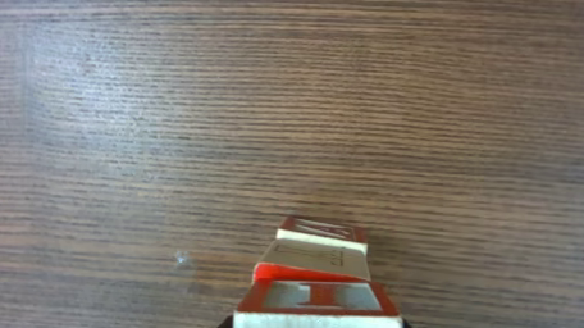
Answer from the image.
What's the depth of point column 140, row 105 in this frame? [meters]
That's 0.172 m.
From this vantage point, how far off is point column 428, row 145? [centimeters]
Approximately 15.9 cm.
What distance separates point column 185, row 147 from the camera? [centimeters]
Somewhere near 17.0 cm.
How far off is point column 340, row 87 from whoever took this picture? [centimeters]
Roughly 16.3 cm from the viewpoint.
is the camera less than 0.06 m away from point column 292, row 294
No
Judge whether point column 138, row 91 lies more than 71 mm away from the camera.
Yes
